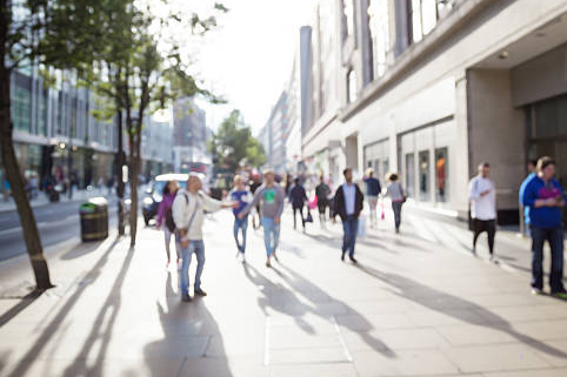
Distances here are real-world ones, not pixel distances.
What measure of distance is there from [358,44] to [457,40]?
45.7 ft

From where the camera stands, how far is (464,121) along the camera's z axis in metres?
13.9

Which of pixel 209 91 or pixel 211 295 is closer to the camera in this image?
pixel 211 295

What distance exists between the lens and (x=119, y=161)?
1660cm

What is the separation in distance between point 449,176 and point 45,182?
3368 cm

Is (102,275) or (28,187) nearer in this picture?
(102,275)

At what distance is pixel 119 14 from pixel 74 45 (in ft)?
3.56

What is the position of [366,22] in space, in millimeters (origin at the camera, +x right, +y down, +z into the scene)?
(4675, -9368, 25744)

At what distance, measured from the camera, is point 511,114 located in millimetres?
13777

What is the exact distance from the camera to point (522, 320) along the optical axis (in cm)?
525

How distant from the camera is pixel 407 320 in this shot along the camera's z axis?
5337mm

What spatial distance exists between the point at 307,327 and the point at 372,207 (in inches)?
395

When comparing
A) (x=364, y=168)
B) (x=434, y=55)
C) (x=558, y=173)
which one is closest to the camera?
(x=558, y=173)

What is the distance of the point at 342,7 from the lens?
1300 inches

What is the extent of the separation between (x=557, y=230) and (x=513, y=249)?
4.09 m

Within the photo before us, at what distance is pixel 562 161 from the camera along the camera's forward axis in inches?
492

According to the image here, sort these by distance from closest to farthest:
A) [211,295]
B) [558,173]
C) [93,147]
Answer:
[211,295]
[558,173]
[93,147]

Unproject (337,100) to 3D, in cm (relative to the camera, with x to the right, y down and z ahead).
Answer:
(423, -700, 3632)

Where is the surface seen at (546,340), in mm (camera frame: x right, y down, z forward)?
(2560, 1474, 4610)

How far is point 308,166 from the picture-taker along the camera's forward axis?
2427 inches

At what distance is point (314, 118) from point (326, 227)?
40.0 meters

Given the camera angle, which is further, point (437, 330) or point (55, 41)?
point (55, 41)

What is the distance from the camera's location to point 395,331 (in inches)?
194
